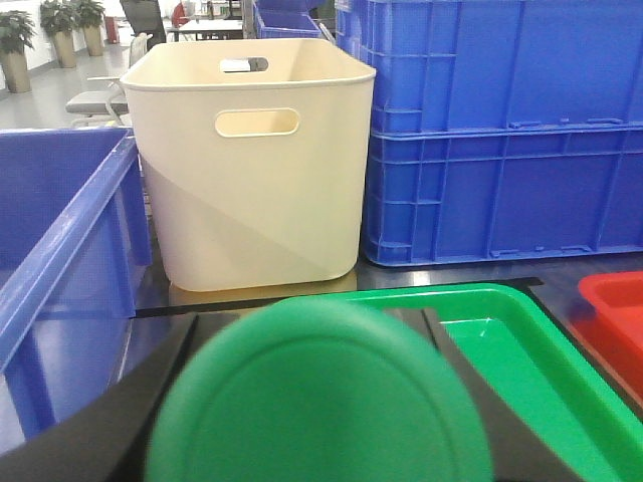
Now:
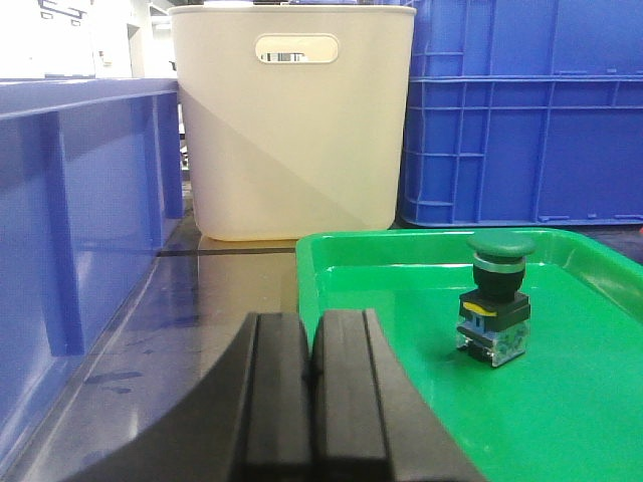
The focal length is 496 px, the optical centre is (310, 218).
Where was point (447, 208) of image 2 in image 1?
[406, 249]
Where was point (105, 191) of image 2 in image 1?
[77, 316]
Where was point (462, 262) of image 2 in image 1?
hidden
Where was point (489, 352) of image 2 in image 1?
hidden
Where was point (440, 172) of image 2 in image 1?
[400, 217]
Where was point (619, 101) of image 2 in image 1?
[570, 149]
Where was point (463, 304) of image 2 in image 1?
hidden
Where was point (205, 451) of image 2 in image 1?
on the gripper
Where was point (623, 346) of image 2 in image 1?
[547, 440]
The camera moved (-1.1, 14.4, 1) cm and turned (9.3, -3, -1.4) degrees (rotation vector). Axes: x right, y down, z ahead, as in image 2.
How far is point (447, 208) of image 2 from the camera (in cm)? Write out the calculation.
Match in image 1: (406, 249)
Lens distortion: small
With the camera's turn undone = (406, 249) rotated by (-9.3, 3, 1.4) degrees = (434, 335)
Parallax in y = 335 - 208 = 127 px
Pixels from centre = 335 - 218 = 117 px
Depth = (focal length * move down - pixels from centre * move ahead) / parallax = (496 * 14.4 - 117 * 1) / 127 = (7142.4 - 117) / 127 = 7025.4 / 127 = 55.3 cm
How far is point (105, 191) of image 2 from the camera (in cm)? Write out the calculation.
Match in image 1: (77, 316)
Lens distortion: small
With the camera's turn undone = (77, 316) rotated by (-9.3, 3, 1.4) degrees = (95, 394)
Parallax in y = 394 - 191 = 203 px
Pixels from centre = 394 - 218 = 176 px
Depth = (focal length * move down - pixels from centre * move ahead) / parallax = (496 * 14.4 - 176 * 1) / 203 = (7142.4 - 176) / 203 = 6966.4 / 203 = 34.3 cm
